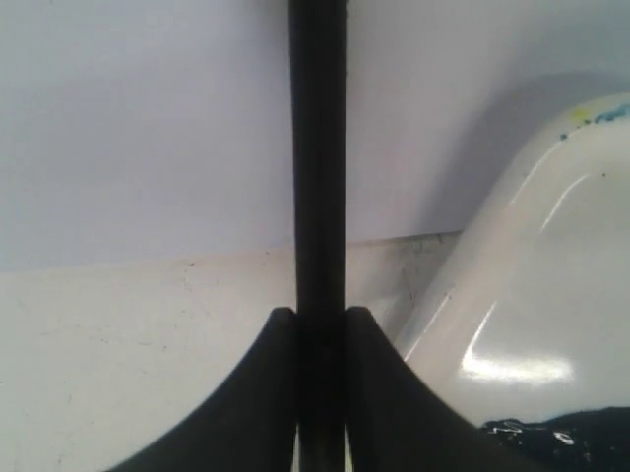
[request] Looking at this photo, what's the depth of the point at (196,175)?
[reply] Around 139 millimetres
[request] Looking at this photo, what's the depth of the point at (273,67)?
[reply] Around 129 millimetres
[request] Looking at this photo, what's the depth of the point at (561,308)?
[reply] Around 132 millimetres
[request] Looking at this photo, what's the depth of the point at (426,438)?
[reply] Around 67 millimetres
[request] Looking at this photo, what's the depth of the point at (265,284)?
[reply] Around 144 millimetres
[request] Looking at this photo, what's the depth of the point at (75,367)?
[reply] Around 159 millimetres
